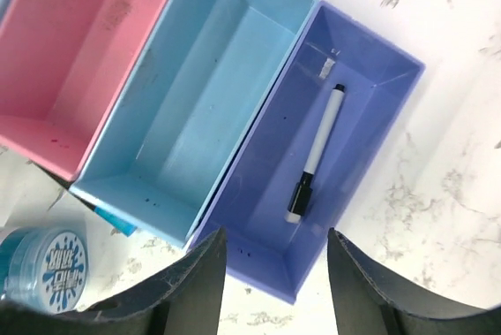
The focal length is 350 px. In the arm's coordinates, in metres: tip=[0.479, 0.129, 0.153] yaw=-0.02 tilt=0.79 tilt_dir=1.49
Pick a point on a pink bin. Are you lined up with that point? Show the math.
Pink bin: at (75, 34)
Spot straight below the gripper: (266, 205)
Gap right in the image ≈ -0.138 m
Gap up in the image ≈ 0.125 m
Image right, in the arm's axes = (cos(yaw), sin(yaw)) = (cos(-0.02), sin(-0.02)) = (1.000, -0.020)
Image up, in the arm's axes = (-sin(yaw), cos(yaw)) = (0.020, 1.000)
Move = gap right × image right + gap up × image up = -0.138 × (1.000, -0.020) + 0.125 × (0.020, 1.000) = (-0.136, 0.128) m
New position = tip + move = (0.479, 0.129) + (-0.136, 0.128) = (0.343, 0.257) m
Length of the move = √((-0.136)² + 0.128²) = 0.187 m
Lined up (within 0.02 m)? 0.187 ≥ 0.02, so no
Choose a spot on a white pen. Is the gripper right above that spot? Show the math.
White pen: at (302, 193)
Spot straight below the gripper: (266, 205)
Gap right in the image ≈ 0.028 m
Gap up in the image ≈ 0.010 m
Image right, in the arm's axes = (cos(yaw), sin(yaw)) = (cos(-0.02), sin(-0.02)) = (1.000, -0.020)
Image up, in the arm's axes = (-sin(yaw), cos(yaw)) = (0.020, 1.000)
Move = gap right × image right + gap up × image up = 0.028 × (1.000, -0.020) + 0.010 × (0.020, 1.000) = (0.028, 0.009) m
New position = tip + move = (0.479, 0.129) + (0.028, 0.009) = (0.507, 0.138) m
Length of the move = √(0.028² + 0.009²) = 0.029 m
Lined up (within 0.02 m)? 0.029 ≥ 0.02, so no
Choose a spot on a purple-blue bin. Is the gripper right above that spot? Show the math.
Purple-blue bin: at (273, 253)
Spot straight below the gripper: (266, 205)
Gap right in the image ≈ 0.005 m
Gap up in the image ≈ -0.040 m
Image right, in the arm's axes = (cos(yaw), sin(yaw)) = (cos(-0.02), sin(-0.02)) = (1.000, -0.020)
Image up, in the arm's axes = (-sin(yaw), cos(yaw)) = (0.020, 1.000)
Move = gap right × image right + gap up × image up = 0.005 × (1.000, -0.020) + (-0.040) × (0.020, 1.000) = (0.004, -0.040) m
New position = tip + move = (0.479, 0.129) + (0.004, -0.040) = (0.483, 0.089) m
Length of the move = √(0.004² + (-0.040)²) = 0.040 m
Lined up (within 0.02 m)? 0.040 ≥ 0.02, so no
